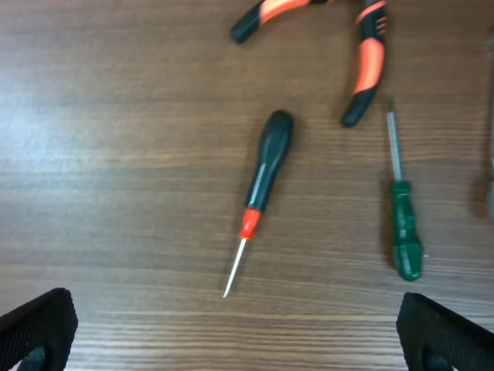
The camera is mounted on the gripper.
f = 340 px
- To slide the orange-and-black tool handle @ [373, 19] away from the black-and-red screwdriver @ [278, 129], which way do I push it, left or right, from the camera's view?
= right
- If sunlight bounced off a mirror at the orange-and-black tool handle and landed on the black-and-red screwdriver @ [278, 129], which way in the frame would the reflected light travel, left or right?
= left
- If the robot collected items in top-down order as shown in the photo, which of the black-and-red screwdriver @ [278, 129] or the green screwdriver @ [409, 254] would be collected later?
= the green screwdriver
